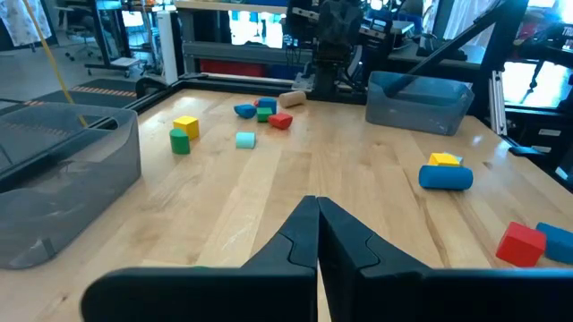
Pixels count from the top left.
From the viewpoint of this photo, the point at (344,142) is 48.8 cm away.
Between the point at (437,173) and the point at (340,299), the more distant from the lens is the point at (437,173).
Measured from the camera, the closer of the point at (226,251) and the point at (105,192) is the point at (226,251).
